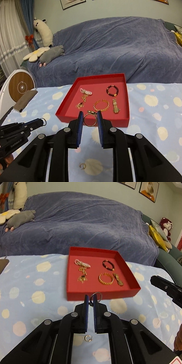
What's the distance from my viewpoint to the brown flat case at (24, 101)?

45.8 cm.

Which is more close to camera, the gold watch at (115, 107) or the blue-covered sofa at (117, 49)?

The gold watch.

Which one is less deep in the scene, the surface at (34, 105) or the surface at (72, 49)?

The surface at (34, 105).

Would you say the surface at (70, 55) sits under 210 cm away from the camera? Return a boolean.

True

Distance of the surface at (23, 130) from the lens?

11.1 cm.

